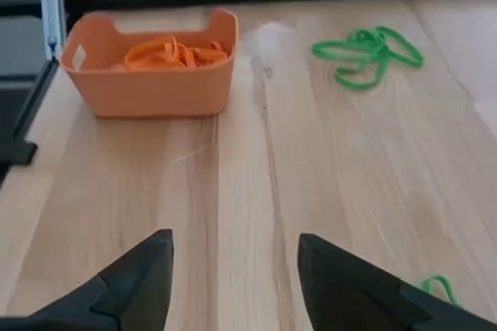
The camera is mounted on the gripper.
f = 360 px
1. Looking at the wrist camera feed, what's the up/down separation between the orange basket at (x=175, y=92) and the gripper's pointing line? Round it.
A correction of 0.02 m up.
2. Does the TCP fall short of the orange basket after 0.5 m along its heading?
No
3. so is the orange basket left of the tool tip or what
Yes
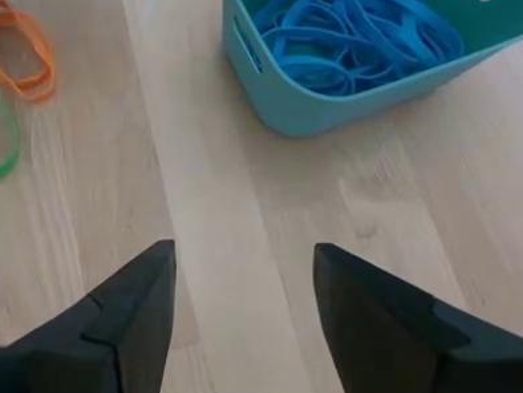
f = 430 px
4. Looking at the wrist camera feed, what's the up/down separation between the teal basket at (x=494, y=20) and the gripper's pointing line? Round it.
A correction of 0.06 m up.
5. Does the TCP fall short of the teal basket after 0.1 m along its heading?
Yes
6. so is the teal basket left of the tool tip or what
No
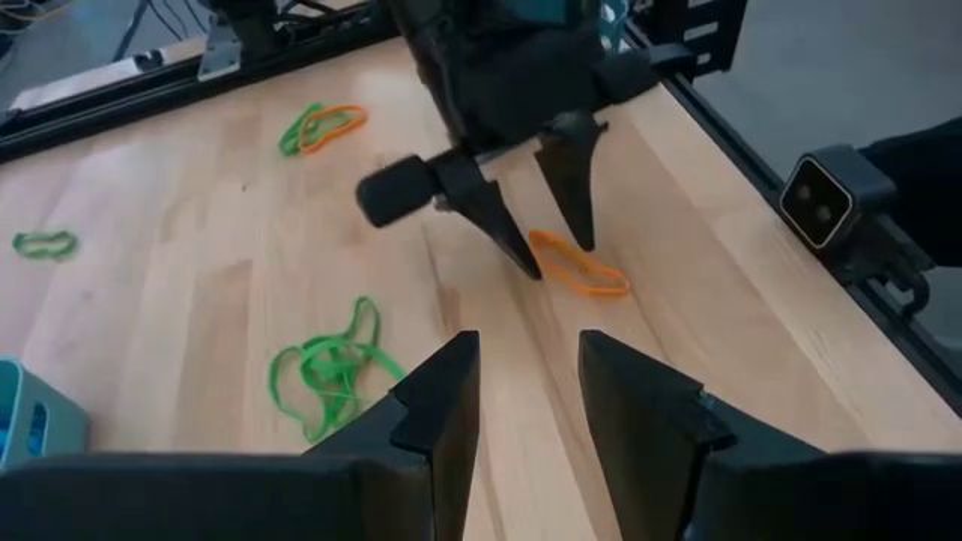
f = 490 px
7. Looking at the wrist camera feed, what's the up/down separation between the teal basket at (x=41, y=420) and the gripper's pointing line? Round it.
A correction of 0.12 m down.
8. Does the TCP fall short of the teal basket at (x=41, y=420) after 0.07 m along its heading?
Yes
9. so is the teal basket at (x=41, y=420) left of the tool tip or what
Yes
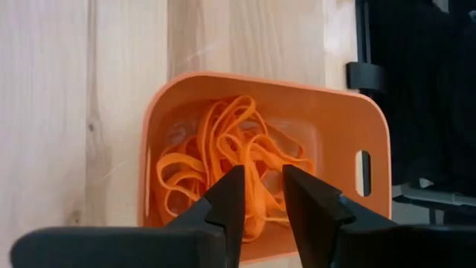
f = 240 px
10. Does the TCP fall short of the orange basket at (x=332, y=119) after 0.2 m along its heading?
No
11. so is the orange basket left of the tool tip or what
No
